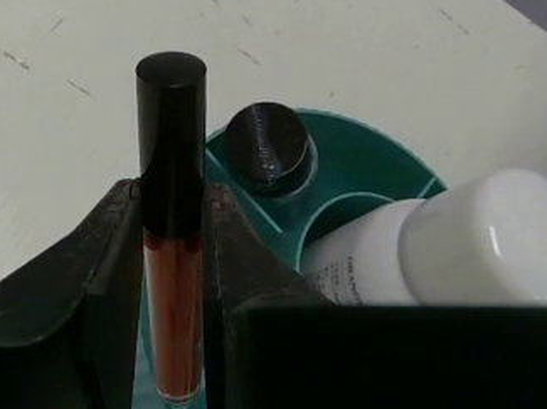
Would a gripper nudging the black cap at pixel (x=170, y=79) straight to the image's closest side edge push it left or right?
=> Left
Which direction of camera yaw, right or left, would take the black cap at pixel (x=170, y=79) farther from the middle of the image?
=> Right
